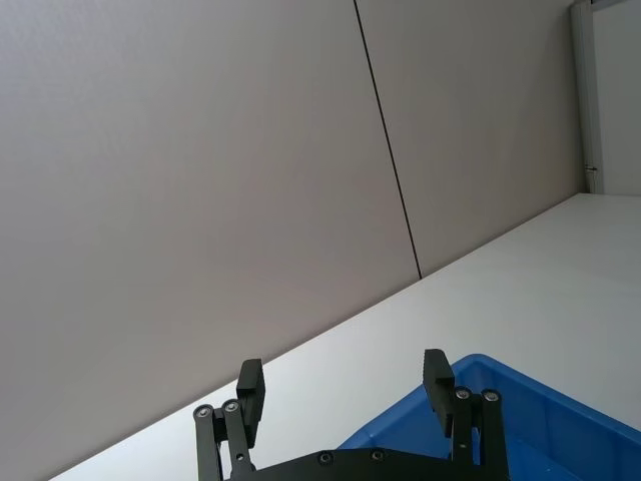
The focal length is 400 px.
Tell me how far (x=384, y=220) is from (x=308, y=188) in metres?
0.132

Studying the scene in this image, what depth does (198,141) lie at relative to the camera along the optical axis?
466mm

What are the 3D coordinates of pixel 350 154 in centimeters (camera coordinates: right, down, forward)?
(3.9, -11.1, 55.2)

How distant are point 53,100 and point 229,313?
11.87 inches

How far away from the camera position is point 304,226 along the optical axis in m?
0.537

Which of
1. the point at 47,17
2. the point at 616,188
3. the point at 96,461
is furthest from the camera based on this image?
the point at 616,188

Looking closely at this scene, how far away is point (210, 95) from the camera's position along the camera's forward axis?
0.465 metres

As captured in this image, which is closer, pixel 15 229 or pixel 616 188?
pixel 15 229

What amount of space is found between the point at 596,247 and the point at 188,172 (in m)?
0.587

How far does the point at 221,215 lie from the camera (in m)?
0.487

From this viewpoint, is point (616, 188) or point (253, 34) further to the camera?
point (616, 188)

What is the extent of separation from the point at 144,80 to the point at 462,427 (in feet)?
1.482

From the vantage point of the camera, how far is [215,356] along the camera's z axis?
499 millimetres

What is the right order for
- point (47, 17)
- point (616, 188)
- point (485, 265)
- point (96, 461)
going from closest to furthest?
point (47, 17) < point (96, 461) < point (485, 265) < point (616, 188)

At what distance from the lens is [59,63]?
39.8cm

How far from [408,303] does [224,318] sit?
0.260 metres

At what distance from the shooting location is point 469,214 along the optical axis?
664 mm

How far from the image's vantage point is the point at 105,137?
16.73 inches

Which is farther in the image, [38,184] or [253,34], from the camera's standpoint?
[253,34]

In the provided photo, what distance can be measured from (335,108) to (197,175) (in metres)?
0.204

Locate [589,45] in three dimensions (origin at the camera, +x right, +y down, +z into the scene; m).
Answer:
(0.447, -0.316, 0.654)

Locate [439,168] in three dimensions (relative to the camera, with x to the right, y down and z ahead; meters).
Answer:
(0.184, -0.103, 0.621)

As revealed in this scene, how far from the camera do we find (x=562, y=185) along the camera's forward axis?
74.8 centimetres
